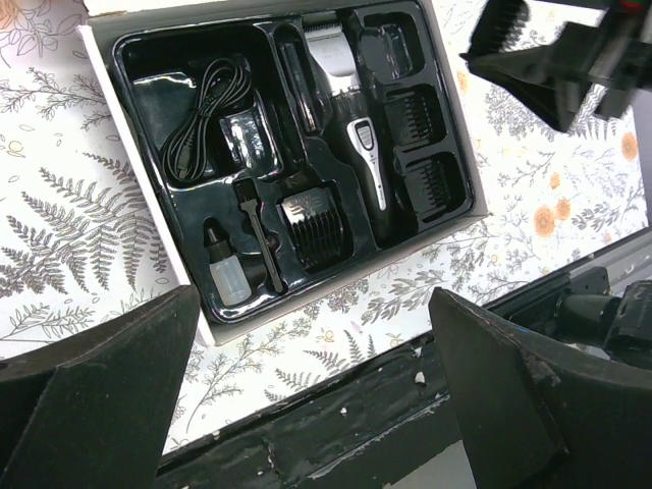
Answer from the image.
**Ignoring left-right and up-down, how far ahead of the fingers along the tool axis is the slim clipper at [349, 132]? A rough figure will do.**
Something like 7 in.

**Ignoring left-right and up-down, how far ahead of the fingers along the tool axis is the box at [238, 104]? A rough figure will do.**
Something like 8 in.

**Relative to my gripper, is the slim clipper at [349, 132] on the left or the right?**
Looks like right.

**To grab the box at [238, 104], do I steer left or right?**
The answer is left.

